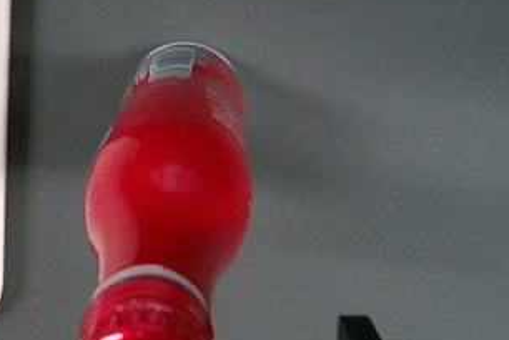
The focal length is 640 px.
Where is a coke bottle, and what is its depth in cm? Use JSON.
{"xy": [168, 187], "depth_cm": 16.9}
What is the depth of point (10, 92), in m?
0.30
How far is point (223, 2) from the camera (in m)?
0.28
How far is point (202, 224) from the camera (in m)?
0.16
